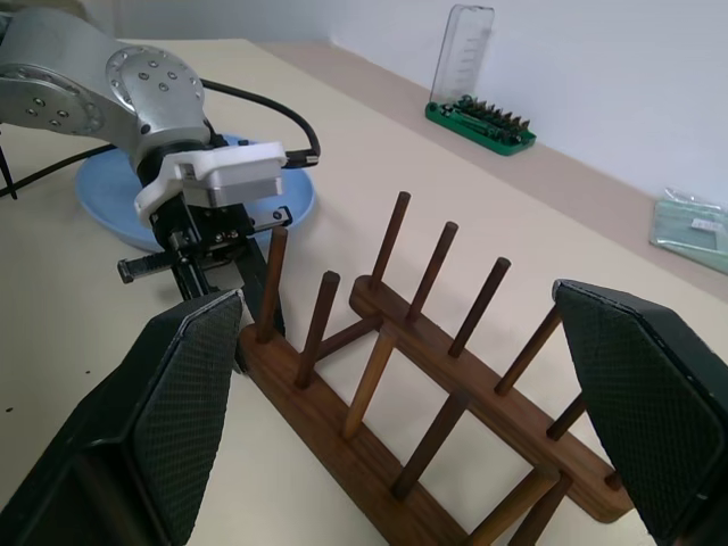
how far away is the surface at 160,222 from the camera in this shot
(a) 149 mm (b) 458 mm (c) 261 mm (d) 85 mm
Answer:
c
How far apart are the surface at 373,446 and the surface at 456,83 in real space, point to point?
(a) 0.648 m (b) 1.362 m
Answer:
a
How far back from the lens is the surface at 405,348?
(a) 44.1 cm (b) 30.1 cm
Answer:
b
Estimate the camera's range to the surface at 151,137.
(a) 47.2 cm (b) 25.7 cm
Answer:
b
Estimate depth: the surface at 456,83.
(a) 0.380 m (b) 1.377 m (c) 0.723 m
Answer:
c
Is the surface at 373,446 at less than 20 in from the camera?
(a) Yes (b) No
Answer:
a
